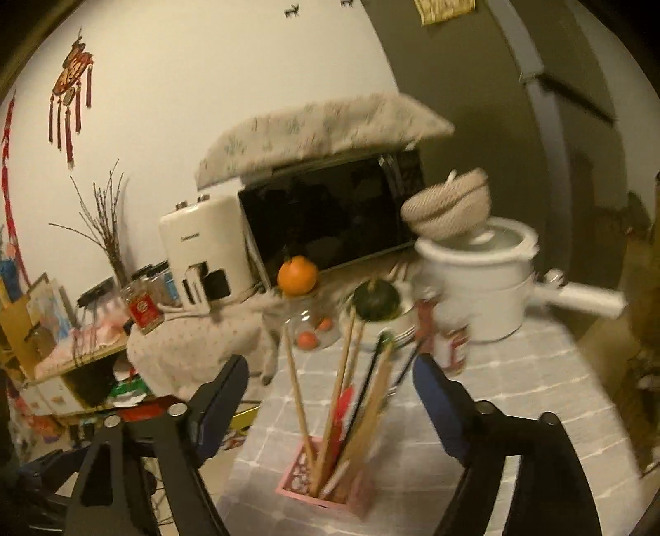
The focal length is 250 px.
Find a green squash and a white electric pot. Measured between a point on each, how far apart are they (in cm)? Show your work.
Green squash: pixel (376, 300), depth ≈ 47.0 cm
White electric pot: pixel (484, 266), depth ≈ 32.8 cm
Offset in the image plane ≈ 15.3 cm
Depth offset = 47.0 - 32.8 = 14.2 cm
Straight-line distance = √(offset in the image plane² + depth offset²) = √(15.3² + 14.2²) = 20.9 cm
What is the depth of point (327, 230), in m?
0.556
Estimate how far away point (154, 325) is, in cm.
60.9
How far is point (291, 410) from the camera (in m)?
0.392
